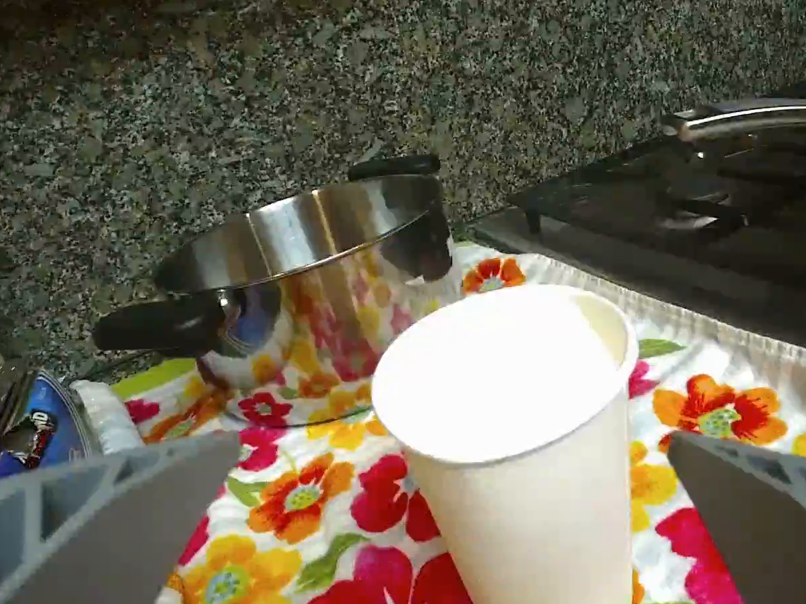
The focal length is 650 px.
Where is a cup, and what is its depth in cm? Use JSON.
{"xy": [502, 395], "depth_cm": 22.9}
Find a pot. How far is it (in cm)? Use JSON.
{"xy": [306, 285], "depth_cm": 33.5}
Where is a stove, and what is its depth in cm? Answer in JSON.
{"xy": [769, 234], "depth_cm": 43.8}
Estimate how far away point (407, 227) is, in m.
0.359
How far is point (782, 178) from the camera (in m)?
0.518
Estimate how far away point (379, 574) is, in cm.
26.5
